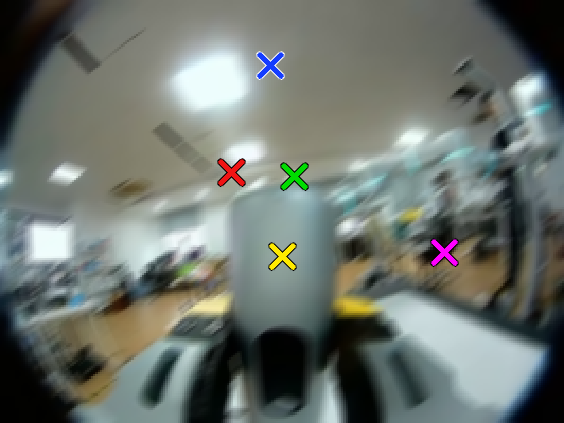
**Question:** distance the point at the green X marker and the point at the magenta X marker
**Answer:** Around 3.88 meters.

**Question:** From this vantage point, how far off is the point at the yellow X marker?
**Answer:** Its depth is about 0.07 meters.

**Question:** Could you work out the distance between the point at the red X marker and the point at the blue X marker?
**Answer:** Straight line: 2.77 meters.

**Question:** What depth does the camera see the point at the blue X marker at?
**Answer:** The depth is 1.36 meters.

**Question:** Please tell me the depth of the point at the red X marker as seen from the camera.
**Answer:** Somewhere near 3.87 meters.

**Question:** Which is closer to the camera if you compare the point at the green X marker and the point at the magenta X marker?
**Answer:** The point at the magenta X marker.

